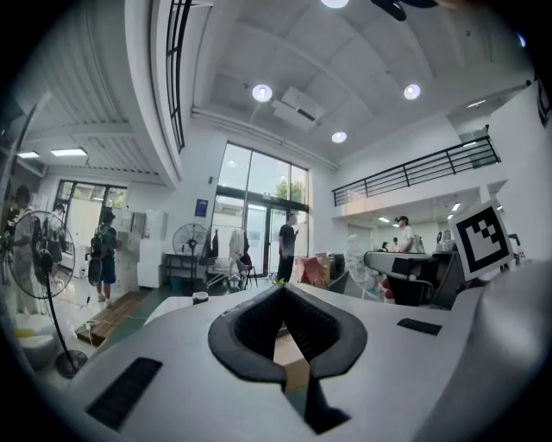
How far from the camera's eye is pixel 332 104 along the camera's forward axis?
3.428 meters

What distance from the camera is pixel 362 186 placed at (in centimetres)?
451.8

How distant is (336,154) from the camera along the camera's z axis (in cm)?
568.1

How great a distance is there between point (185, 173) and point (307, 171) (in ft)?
15.423

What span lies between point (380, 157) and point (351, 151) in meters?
1.483

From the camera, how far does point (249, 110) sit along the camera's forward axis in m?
3.781

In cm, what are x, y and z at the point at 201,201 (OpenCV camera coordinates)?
(-210.4, -51.9, 316.8)

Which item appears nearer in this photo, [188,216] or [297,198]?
[188,216]

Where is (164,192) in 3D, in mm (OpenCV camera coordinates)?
(-2986, -746, 2683)

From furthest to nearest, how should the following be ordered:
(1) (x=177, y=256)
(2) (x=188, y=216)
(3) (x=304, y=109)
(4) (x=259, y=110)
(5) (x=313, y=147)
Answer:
(5) (x=313, y=147) > (4) (x=259, y=110) > (3) (x=304, y=109) > (2) (x=188, y=216) > (1) (x=177, y=256)

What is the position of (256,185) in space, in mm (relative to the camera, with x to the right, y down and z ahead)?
(-797, -1216, 4305)

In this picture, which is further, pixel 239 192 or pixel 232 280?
pixel 239 192

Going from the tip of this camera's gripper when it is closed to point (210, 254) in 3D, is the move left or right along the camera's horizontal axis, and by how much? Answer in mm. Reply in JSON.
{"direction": "left", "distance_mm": 1728}

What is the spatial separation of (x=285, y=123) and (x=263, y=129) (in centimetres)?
123.4

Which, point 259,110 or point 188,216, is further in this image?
point 259,110

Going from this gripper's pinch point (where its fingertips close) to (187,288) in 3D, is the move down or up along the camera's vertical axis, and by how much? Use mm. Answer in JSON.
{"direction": "down", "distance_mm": 1398}

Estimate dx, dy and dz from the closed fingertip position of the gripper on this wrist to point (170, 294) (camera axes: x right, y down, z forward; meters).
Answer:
(-2.087, 1.349, 1.737)

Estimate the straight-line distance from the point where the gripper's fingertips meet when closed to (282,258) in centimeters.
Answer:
275.9

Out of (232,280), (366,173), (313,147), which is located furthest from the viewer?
(313,147)

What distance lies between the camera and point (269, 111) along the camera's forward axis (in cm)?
389.2

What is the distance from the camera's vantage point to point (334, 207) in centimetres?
545.7

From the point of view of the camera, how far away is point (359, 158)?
4.786m

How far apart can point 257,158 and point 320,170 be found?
2.841m

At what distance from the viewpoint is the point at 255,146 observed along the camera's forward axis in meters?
4.338

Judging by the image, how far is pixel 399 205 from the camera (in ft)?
10.853

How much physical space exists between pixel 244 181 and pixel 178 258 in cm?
292.8

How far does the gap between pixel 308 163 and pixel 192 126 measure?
4526mm
